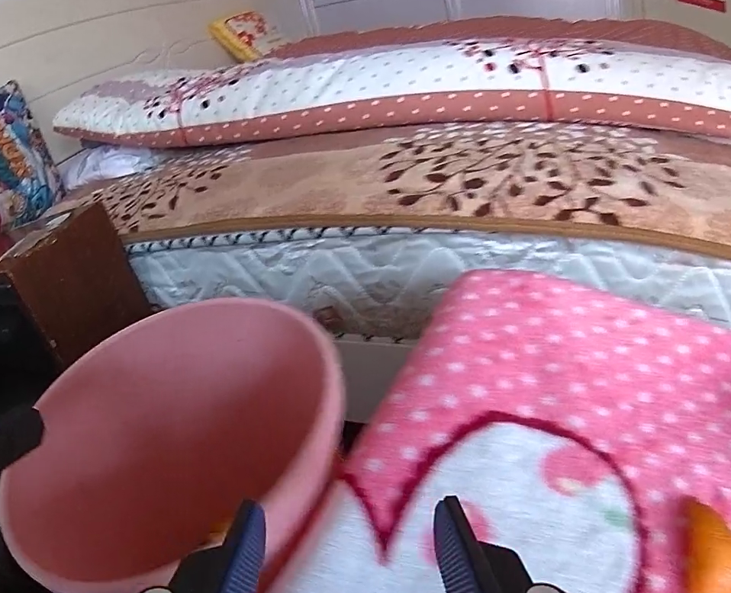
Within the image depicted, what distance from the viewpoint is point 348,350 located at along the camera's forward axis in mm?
637

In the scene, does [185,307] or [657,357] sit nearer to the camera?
[657,357]

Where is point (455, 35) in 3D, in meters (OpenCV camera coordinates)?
(0.300, -0.897, 1.392)

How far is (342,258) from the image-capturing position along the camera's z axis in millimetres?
577

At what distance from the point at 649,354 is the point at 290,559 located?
230mm

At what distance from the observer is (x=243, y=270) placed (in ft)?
2.08

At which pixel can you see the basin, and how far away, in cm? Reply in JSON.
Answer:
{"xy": [174, 440], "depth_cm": 34.0}

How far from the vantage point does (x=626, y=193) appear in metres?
0.44

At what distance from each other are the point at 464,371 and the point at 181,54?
1.68 metres

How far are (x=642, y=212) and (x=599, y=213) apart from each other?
0.05 metres

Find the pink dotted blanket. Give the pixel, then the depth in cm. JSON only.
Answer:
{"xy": [548, 410], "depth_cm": 22.6}

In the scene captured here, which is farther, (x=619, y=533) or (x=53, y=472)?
(x=53, y=472)

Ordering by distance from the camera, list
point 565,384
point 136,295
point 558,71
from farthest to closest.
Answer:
point 136,295
point 558,71
point 565,384

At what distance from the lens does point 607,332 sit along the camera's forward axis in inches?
10.27

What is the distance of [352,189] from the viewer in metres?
0.55

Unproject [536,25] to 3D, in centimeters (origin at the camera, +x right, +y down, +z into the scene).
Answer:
(57.5, -96.8, 135.6)

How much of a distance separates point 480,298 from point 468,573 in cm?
22.9

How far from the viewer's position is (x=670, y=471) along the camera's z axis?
183 mm

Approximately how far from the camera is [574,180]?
1.542 feet
